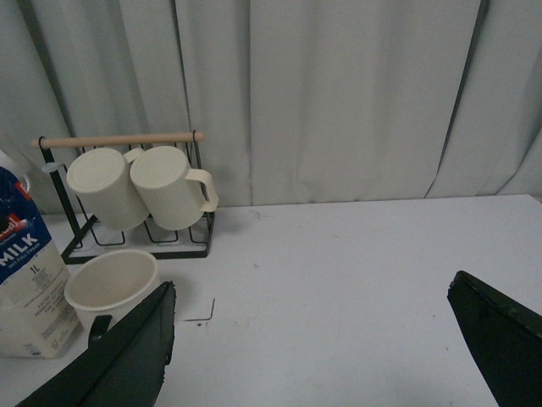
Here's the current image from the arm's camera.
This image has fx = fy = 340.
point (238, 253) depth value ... 53.0 centimeters
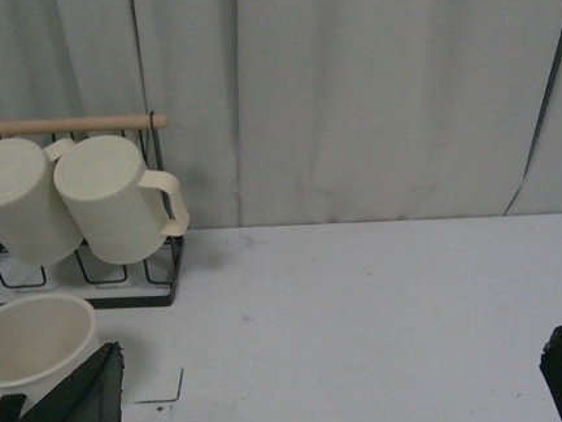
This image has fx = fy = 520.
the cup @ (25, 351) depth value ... 39.9 centimeters
